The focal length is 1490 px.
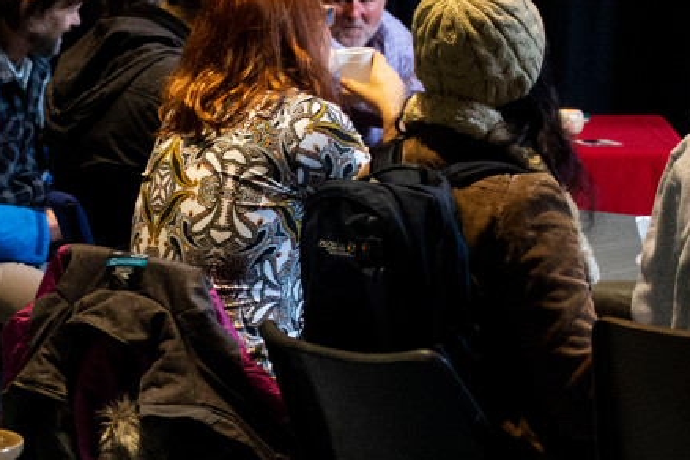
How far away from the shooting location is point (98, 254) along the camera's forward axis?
2.35 metres

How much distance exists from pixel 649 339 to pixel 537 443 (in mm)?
450

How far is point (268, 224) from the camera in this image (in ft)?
8.59

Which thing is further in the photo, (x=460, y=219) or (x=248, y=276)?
(x=248, y=276)

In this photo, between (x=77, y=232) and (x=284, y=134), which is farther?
(x=77, y=232)

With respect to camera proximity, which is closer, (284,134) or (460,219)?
(460,219)

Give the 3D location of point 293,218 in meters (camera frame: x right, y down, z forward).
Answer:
(-0.09, -0.02, 2.66)

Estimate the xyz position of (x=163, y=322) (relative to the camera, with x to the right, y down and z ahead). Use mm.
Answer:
(-274, 139, 2233)

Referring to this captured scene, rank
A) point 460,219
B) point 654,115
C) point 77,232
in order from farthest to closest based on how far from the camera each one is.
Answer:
1. point 654,115
2. point 77,232
3. point 460,219

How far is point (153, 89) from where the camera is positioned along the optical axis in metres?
3.43

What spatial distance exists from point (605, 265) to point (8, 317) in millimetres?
1461

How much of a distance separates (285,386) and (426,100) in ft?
1.79

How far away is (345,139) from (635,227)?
144cm

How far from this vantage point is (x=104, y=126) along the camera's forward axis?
137 inches

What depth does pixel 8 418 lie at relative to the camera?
2.35 metres

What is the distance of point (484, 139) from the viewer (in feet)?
7.57

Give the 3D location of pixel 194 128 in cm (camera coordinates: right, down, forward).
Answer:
(-27, -18, 269)

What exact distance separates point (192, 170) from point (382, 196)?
2.26ft

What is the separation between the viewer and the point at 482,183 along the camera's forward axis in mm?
2178

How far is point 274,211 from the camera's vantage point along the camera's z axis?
2.63 meters

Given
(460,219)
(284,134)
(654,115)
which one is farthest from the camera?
(654,115)

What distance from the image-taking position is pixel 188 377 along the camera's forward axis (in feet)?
7.28

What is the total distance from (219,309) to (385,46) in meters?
3.03
